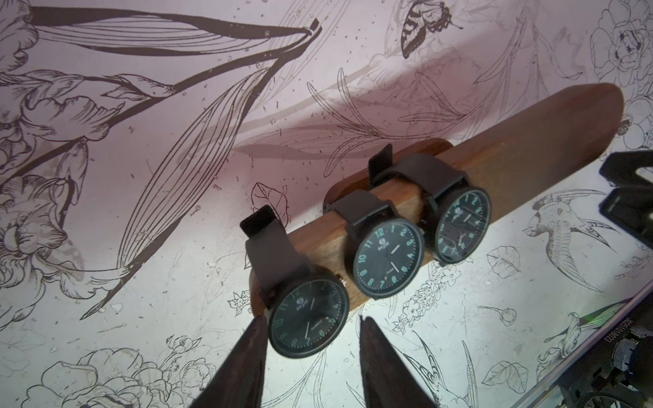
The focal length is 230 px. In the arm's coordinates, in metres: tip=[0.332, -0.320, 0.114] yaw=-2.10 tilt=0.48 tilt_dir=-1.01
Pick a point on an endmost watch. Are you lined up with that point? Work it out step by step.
Endmost watch: at (309, 316)
Where the gripper would land: (312, 321)
Gap right in the picture ≈ -0.002 m
Gap up in the picture ≈ 0.003 m
Picture right, in the arm's axes = (cos(yaw), sin(yaw)) = (cos(-2.10), sin(-2.10)) = (-0.505, -0.863)
Picture up, in the arm's axes = (-sin(yaw), cos(yaw)) = (0.863, -0.505)
Move = gap right * picture right + gap up * picture up = -0.002 * (-0.505, -0.863) + 0.003 * (0.863, -0.505) = (0.004, 0.000) m
Goal = tip + move = (0.332, -0.320) + (0.004, 0.000) = (0.336, -0.320) m
Distance to move = sqrt(0.004^2 + 0.000^2) = 0.004 m
Lined up (within 0.02 m)? 0.004 < 0.02, so yes
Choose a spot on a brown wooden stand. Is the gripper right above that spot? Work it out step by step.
Brown wooden stand: at (530, 141)
Where the gripper would land: (312, 321)
Gap right in the picture ≈ 0.129 m
Gap up in the picture ≈ 0.080 m
Picture right, in the arm's axes = (cos(yaw), sin(yaw)) = (cos(-2.10), sin(-2.10)) = (-0.505, -0.863)
Picture up, in the arm's axes = (-sin(yaw), cos(yaw)) = (0.863, -0.505)
Move = gap right * picture right + gap up * picture up = 0.129 * (-0.505, -0.863) + 0.080 * (0.863, -0.505) = (0.004, -0.152) m
Goal = tip + move = (0.332, -0.320) + (0.004, -0.152) = (0.336, -0.472) m
Distance to move = sqrt(0.004^2 + (-0.152)^2) = 0.152 m
Lined up (within 0.02 m)? 0.152 >= 0.02, so no
